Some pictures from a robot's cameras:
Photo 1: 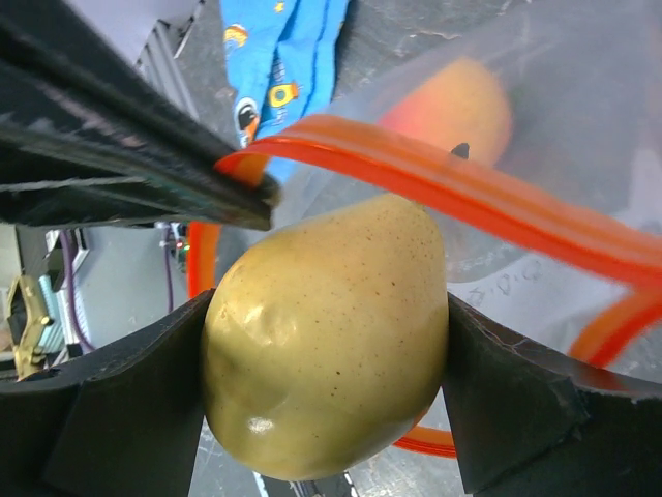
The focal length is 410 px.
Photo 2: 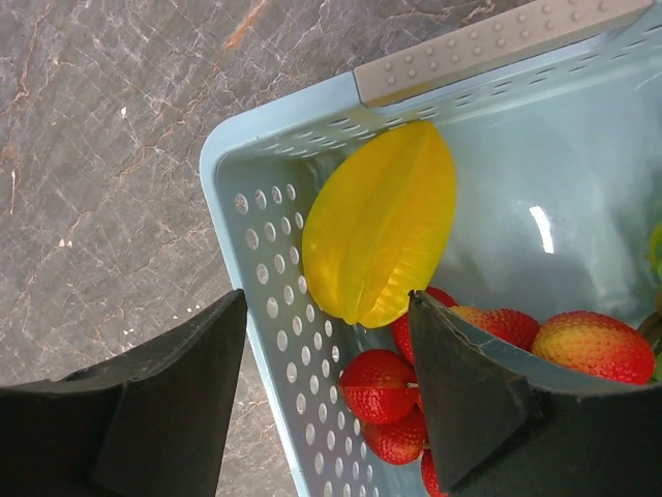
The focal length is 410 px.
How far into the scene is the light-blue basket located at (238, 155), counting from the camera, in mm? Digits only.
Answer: 151
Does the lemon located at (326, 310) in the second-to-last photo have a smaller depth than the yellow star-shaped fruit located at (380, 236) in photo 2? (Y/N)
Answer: Y
